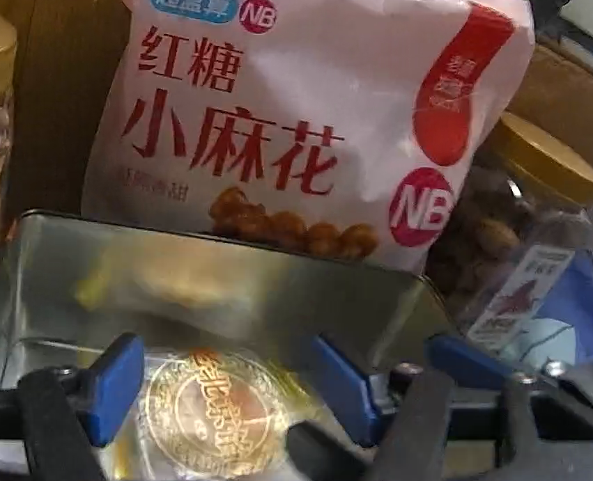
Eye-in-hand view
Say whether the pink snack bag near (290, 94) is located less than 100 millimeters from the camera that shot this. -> no
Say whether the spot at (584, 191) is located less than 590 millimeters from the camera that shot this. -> yes
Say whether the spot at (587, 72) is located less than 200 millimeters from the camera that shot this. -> no
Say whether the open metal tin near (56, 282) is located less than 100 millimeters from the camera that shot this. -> no
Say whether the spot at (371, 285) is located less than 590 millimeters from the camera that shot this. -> yes
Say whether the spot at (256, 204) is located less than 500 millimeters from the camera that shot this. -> yes
